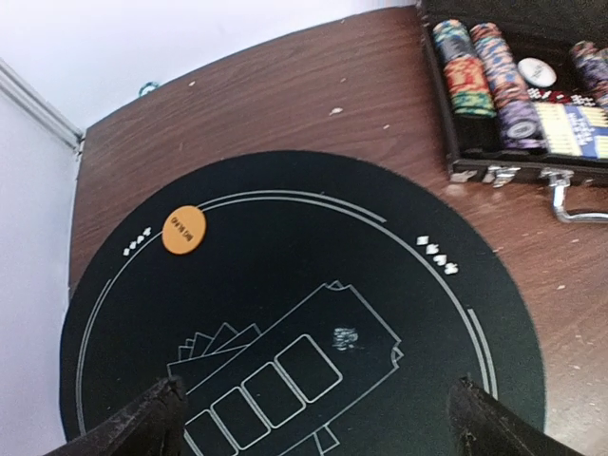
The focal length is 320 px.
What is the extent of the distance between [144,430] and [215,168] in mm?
277

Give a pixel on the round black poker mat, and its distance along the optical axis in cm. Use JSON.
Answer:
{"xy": [285, 247], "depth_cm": 26.6}

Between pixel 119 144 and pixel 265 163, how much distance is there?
0.767 feet

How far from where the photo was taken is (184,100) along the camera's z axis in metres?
0.37

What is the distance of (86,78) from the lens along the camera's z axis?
350 millimetres

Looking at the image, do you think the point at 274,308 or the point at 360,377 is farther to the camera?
the point at 274,308

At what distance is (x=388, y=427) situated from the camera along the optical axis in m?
0.20

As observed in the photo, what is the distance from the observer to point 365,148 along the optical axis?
0.949ft

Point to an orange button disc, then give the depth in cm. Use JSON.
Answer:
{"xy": [183, 230], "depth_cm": 28.9}

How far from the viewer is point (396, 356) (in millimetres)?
220

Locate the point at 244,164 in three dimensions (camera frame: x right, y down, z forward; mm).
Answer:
(-68, -71, 305)

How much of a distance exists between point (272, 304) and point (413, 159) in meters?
0.18

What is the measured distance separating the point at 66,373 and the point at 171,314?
0.564ft

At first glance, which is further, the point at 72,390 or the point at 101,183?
the point at 101,183

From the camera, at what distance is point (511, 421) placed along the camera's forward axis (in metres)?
0.06

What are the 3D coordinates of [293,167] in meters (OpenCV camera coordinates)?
(-0.019, -0.065, 0.293)

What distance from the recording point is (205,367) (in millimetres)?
242

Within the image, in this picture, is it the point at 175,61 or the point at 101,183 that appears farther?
the point at 175,61

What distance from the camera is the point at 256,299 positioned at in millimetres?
255
